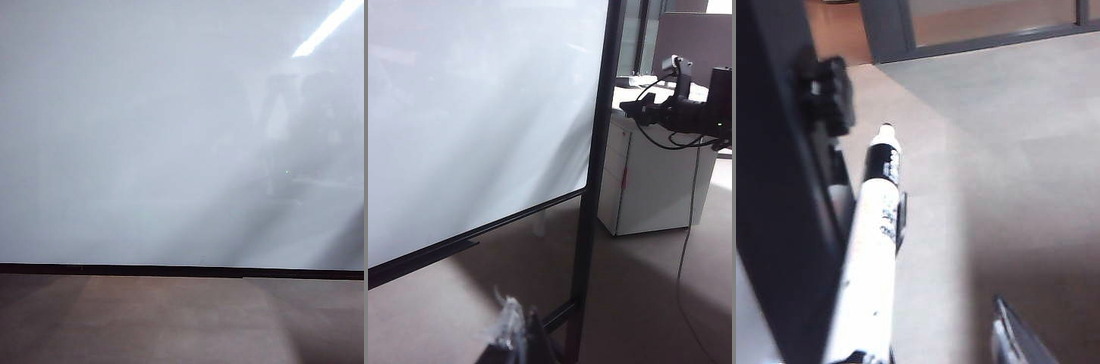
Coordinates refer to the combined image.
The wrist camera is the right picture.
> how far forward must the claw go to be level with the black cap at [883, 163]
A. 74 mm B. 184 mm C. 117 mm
A. 74 mm
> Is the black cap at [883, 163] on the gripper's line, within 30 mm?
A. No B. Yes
B. Yes
